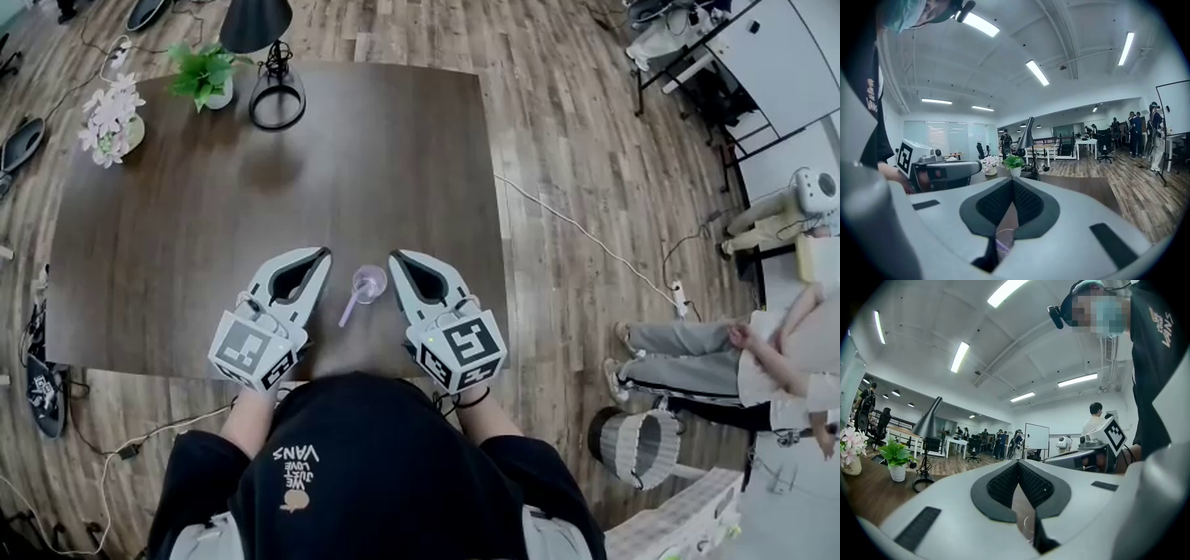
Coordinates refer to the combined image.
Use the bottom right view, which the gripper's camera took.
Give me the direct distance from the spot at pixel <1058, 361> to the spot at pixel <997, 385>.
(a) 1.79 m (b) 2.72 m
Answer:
b
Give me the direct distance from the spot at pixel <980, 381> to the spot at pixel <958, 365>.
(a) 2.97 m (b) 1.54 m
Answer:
b
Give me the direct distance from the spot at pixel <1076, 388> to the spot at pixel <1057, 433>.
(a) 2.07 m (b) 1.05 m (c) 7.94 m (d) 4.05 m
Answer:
a
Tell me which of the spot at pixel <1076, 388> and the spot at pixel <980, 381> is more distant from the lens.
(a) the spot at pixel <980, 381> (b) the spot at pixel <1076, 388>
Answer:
a
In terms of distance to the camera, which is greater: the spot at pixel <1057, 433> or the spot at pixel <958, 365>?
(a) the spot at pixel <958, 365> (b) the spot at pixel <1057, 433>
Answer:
b
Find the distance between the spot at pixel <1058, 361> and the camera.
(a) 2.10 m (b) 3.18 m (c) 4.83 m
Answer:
a
